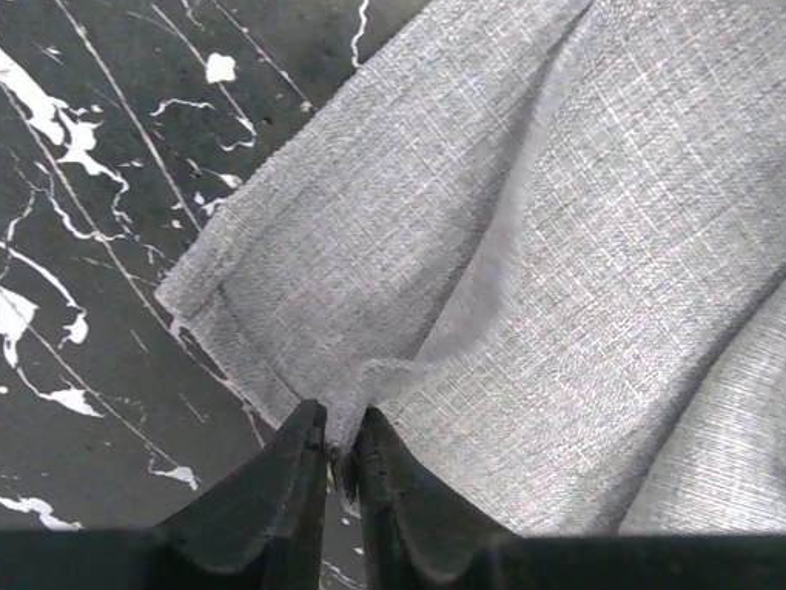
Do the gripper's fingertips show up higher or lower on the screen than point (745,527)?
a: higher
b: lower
a
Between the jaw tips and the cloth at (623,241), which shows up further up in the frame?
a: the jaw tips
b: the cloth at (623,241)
b
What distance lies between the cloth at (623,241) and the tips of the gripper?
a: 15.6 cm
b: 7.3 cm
b
